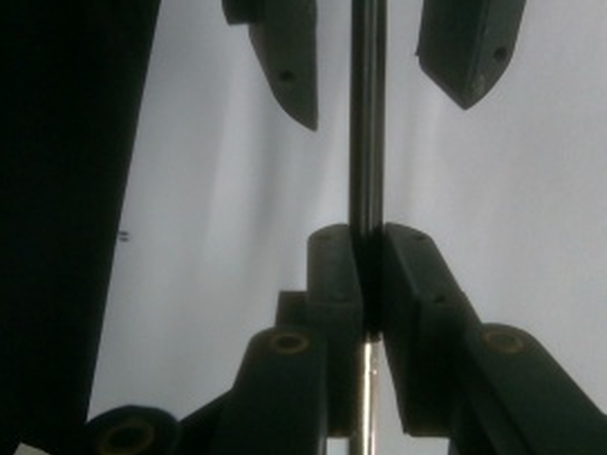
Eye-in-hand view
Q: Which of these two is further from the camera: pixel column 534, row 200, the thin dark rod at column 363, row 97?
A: pixel column 534, row 200
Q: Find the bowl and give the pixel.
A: I can't find the bowl in this picture.
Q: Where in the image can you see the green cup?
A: I can't spot any green cup.
